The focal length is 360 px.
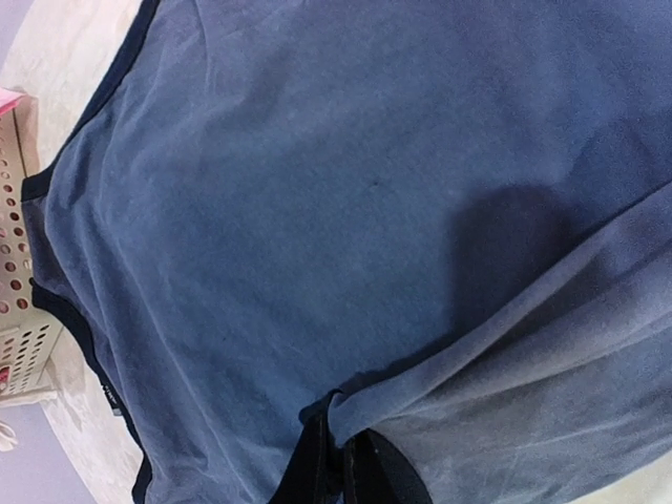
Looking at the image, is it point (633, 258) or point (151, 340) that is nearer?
point (633, 258)

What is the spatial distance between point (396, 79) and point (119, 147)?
0.479 feet

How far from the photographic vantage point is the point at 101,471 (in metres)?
0.243

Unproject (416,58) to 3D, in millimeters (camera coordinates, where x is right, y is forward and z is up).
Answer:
(28, 107, 63)

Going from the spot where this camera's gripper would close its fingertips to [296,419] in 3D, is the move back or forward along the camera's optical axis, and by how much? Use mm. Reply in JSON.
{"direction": "forward", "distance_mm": 44}

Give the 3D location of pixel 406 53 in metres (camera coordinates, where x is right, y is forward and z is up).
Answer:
(0.025, 0.108, 0.066)

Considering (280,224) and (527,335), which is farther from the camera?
(280,224)

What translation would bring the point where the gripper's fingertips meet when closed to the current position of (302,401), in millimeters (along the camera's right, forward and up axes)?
(-13, 42, -10)

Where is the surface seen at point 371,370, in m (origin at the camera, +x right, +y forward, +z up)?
(0.014, 0.123, -0.044)

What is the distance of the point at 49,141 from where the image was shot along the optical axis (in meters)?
0.207

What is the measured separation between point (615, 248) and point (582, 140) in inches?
1.38

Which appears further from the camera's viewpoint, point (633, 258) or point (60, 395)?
point (60, 395)

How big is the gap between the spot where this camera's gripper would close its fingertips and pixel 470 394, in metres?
0.046

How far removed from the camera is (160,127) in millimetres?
151

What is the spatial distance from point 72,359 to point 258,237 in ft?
0.721

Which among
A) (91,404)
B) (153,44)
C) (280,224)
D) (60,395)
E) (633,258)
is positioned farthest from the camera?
(60,395)

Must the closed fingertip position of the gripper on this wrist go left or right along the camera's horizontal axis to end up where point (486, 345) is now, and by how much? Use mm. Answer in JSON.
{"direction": "right", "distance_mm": 47}

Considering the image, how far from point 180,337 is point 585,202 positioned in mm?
172

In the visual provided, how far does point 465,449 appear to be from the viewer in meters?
0.109

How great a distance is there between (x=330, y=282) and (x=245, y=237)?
0.128ft

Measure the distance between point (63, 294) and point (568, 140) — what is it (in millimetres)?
277

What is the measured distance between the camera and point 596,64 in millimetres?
83

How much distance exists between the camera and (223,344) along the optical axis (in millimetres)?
146

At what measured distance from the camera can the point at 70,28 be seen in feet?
0.628

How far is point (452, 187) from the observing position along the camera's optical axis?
0.108 m

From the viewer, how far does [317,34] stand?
0.119 metres

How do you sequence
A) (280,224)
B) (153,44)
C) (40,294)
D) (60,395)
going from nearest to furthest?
(280,224) < (153,44) < (40,294) < (60,395)
